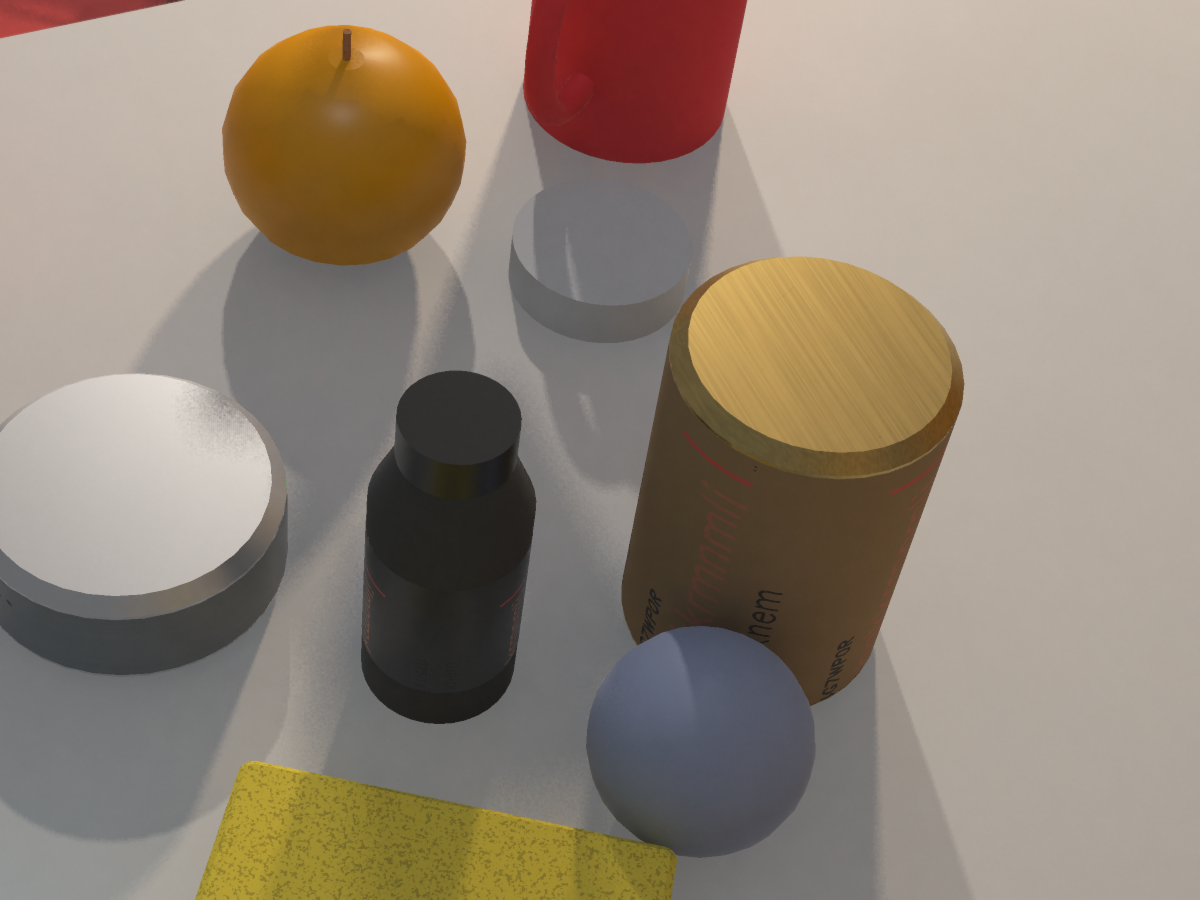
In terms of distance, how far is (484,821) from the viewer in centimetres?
50.7

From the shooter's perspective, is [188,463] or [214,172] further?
[214,172]

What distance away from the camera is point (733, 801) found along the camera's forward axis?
19.63 inches

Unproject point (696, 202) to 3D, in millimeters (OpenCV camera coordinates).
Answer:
(33, -84, 700)

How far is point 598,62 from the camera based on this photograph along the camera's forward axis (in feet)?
2.229

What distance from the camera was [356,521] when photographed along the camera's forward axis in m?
0.595

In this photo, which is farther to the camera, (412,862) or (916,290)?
(916,290)

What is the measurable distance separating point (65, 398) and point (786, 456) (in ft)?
0.687

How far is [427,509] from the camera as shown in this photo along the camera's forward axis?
0.494 m

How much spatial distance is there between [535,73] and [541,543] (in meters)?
0.153

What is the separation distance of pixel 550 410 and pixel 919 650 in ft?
0.442

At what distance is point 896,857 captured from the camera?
54.3 cm

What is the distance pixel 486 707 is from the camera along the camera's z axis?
55.7cm

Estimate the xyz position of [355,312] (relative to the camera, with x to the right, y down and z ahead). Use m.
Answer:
(-0.077, -0.043, 0.649)

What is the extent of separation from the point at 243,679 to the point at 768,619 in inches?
5.66

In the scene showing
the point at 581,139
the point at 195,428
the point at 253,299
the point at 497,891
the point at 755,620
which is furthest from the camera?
the point at 581,139

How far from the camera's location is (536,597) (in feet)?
1.919
